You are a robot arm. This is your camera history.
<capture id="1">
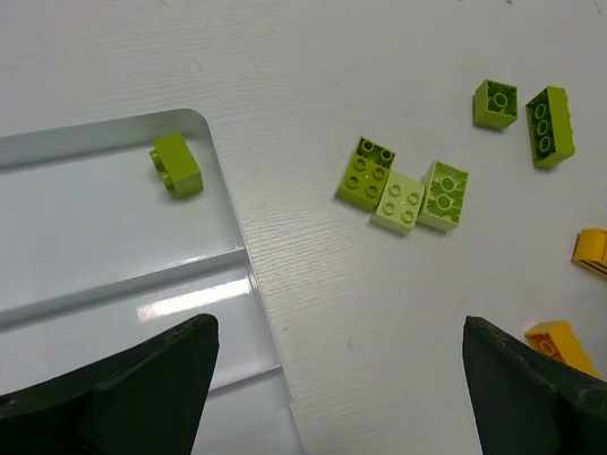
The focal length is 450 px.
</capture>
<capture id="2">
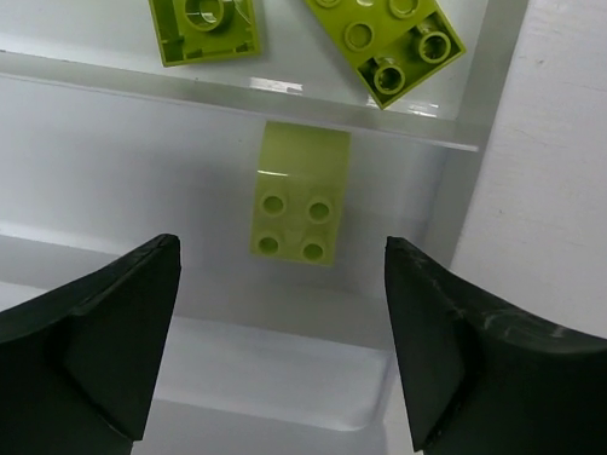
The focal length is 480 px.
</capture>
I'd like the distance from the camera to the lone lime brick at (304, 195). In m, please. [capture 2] I'd estimate 0.168 metres.
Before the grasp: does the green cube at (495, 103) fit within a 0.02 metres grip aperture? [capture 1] Nope
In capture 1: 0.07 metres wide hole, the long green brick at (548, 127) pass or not Yep
